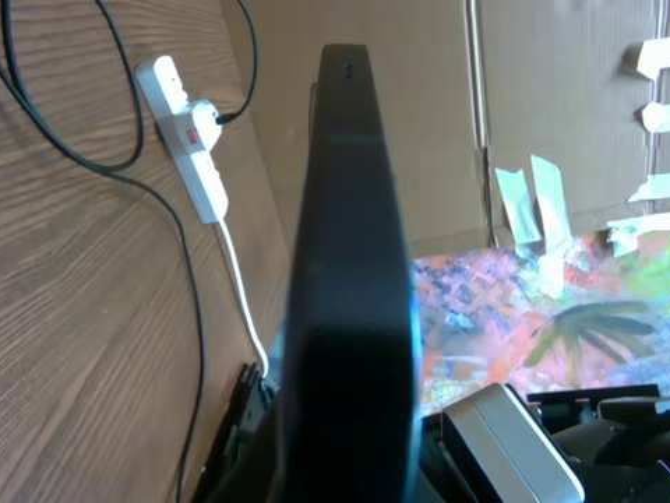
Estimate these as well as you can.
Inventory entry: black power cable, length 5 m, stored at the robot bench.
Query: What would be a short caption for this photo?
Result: Robot workspace with cardboard walls
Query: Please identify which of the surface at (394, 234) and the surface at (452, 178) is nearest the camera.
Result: The surface at (394, 234).
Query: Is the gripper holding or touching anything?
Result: A tall black shape blocks the middle of the view, so it isn't clear whether the gripper is holding anything.
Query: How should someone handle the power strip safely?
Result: Keep it dry and pull on the plug, not the cable, when unplugging anything from it.
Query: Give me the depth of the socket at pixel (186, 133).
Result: About 0.508 m.
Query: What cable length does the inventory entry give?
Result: 5 m
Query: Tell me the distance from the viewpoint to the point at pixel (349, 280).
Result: About 0.058 m.
